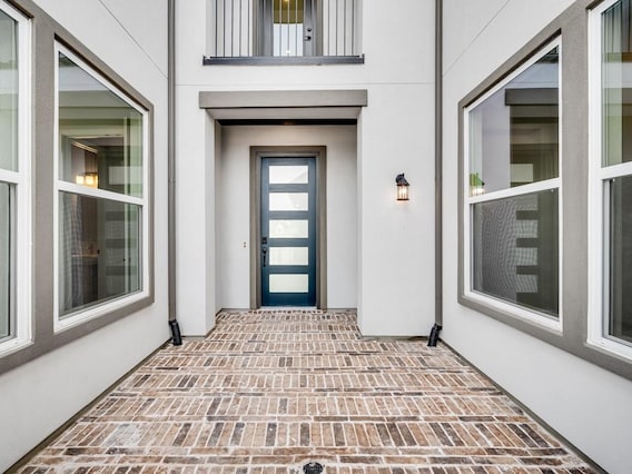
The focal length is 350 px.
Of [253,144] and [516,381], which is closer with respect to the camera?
[516,381]

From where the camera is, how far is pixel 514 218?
283 centimetres

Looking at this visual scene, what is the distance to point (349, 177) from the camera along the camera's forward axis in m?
5.52

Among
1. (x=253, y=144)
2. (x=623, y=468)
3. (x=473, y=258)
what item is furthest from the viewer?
(x=253, y=144)

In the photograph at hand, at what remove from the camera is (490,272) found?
10.5 ft

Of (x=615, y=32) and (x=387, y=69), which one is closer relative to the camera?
(x=615, y=32)

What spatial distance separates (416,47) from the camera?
4.13 meters

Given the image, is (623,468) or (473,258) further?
(473,258)

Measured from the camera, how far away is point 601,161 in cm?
200

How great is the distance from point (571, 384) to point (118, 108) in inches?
155

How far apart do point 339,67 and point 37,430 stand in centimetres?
427

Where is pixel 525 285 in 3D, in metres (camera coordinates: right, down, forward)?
(1.57, 0.36, 2.70)

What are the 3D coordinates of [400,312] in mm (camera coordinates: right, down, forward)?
(977, 878, 4158)

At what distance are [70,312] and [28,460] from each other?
88 centimetres

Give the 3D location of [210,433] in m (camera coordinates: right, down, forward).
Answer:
(-0.68, 1.27, 2.24)

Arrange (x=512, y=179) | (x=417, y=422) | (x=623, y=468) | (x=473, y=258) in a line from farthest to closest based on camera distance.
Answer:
(x=473, y=258) > (x=512, y=179) > (x=417, y=422) > (x=623, y=468)

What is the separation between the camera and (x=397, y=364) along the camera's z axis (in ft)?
11.3

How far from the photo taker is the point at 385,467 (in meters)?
1.97

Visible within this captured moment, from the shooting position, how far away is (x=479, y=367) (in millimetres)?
3251

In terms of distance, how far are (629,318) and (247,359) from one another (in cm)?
293

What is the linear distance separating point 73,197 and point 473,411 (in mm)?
3257

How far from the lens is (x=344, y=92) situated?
13.6 ft

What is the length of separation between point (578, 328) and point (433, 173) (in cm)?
241
